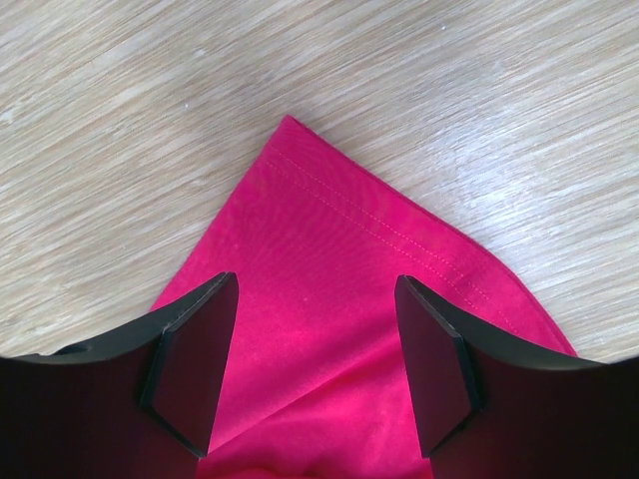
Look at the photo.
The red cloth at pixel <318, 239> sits 4.2 centimeters from the gripper's fingertips.
